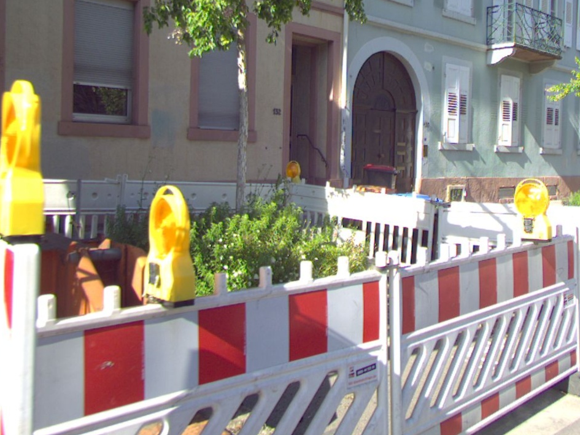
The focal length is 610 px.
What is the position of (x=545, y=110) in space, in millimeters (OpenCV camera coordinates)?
(8068, -3244, 18895)

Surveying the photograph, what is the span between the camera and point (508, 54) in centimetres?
1662

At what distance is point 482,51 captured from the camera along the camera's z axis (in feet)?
53.2

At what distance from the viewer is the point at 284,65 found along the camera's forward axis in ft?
38.5

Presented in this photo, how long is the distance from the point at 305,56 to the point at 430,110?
12.2ft

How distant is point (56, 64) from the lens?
8879 millimetres

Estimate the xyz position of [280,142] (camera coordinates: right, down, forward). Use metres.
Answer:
(-0.18, -1.43, 11.86)

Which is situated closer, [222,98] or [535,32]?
[222,98]

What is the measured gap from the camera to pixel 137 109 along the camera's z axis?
9833 millimetres

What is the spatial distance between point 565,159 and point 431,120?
24.8 ft

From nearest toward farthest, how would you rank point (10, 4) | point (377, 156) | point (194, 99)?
point (10, 4) < point (194, 99) < point (377, 156)

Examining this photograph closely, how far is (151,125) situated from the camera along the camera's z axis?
1002 cm

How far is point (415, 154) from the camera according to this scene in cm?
1498

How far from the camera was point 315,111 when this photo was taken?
1309cm

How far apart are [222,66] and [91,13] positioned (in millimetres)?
2543

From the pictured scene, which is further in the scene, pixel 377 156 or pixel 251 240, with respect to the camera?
pixel 377 156

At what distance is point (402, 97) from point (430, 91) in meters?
0.92

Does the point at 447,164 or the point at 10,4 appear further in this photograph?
the point at 447,164

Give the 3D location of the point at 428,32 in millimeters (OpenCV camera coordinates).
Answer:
(3409, -4370, 14650)

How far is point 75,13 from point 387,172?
22.6ft

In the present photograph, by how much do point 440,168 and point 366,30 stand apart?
4.17 metres

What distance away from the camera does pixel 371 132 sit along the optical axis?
13933mm

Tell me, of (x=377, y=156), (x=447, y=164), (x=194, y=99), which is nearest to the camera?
(x=194, y=99)
